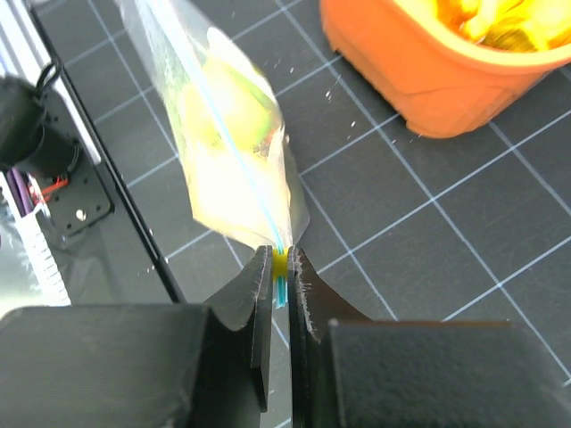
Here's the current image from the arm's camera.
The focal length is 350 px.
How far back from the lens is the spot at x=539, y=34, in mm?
258
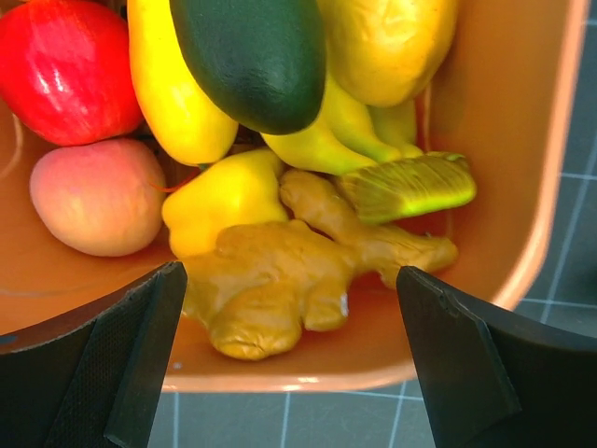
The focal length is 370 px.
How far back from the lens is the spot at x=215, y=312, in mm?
155
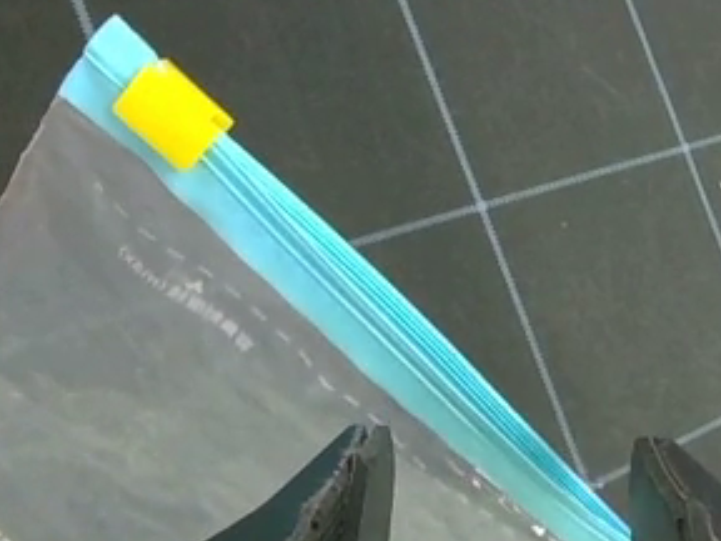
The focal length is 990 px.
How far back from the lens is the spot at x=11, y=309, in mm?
288
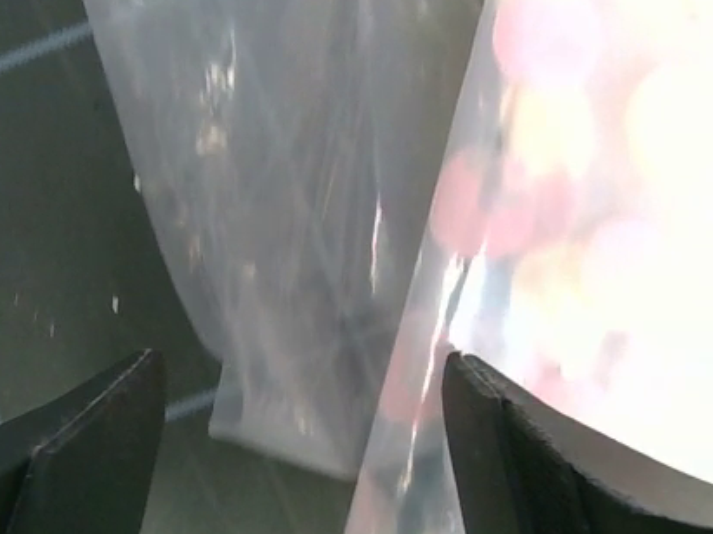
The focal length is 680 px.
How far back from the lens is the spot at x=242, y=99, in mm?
188
